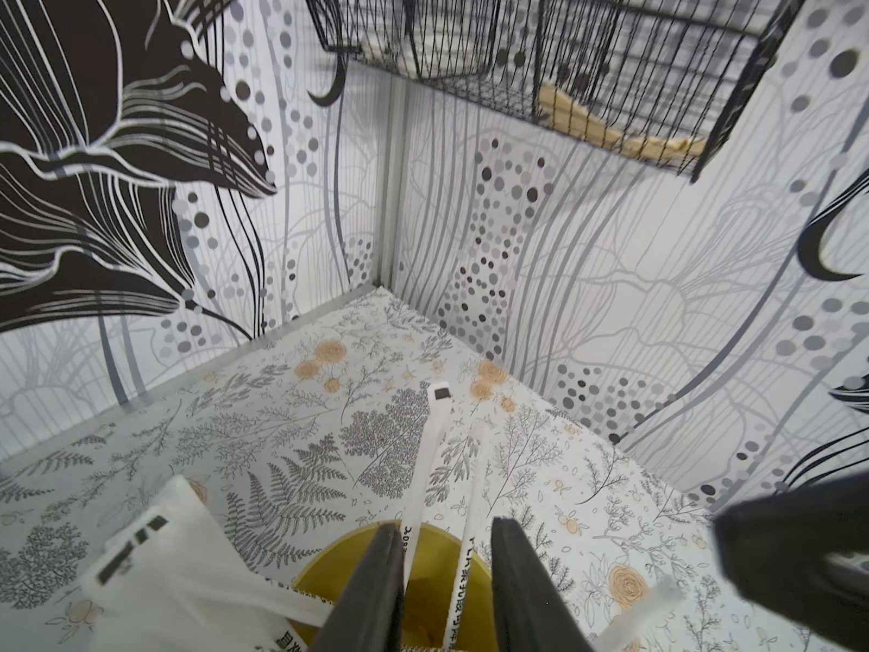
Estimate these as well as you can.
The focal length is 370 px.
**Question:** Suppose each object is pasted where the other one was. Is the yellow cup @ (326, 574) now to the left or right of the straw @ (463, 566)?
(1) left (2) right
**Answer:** (2) right

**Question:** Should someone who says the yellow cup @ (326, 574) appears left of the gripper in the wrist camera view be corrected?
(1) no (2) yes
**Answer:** (1) no

